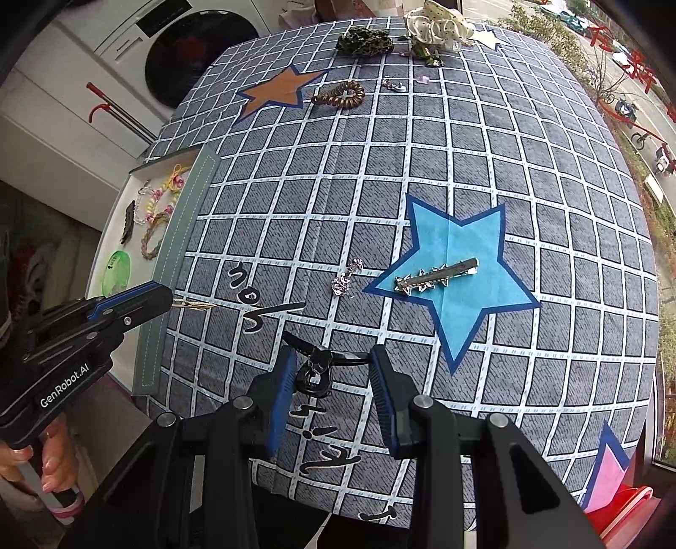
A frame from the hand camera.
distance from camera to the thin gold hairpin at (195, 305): 0.232 m
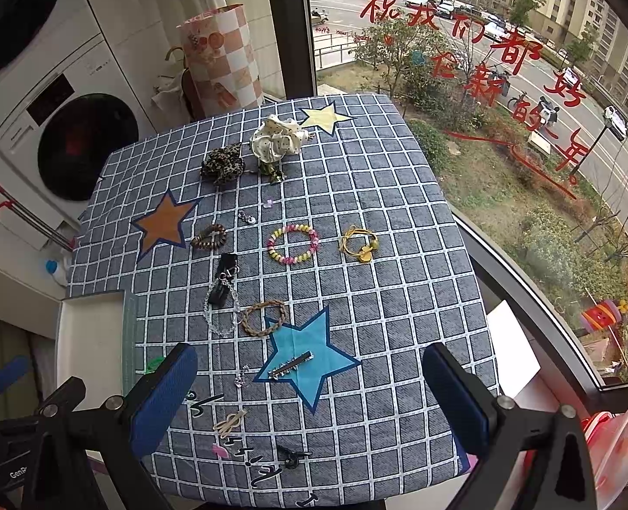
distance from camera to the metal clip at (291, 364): 0.315 m
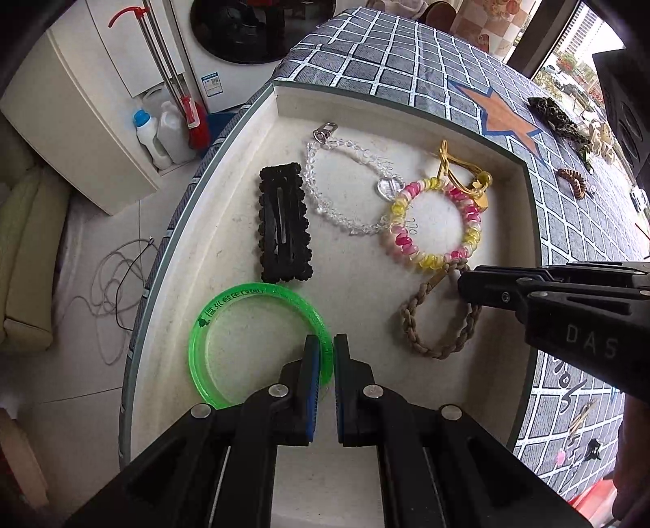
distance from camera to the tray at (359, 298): 0.139 m
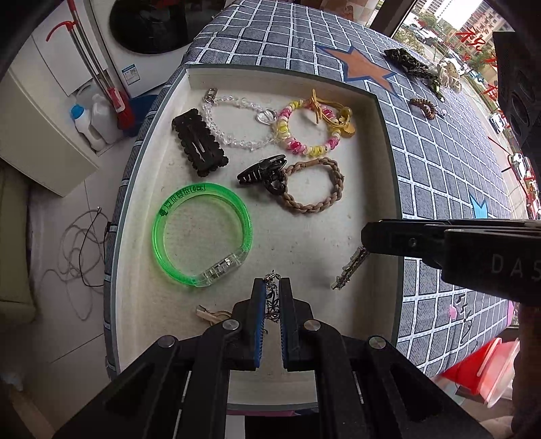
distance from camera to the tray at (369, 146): 0.192 m
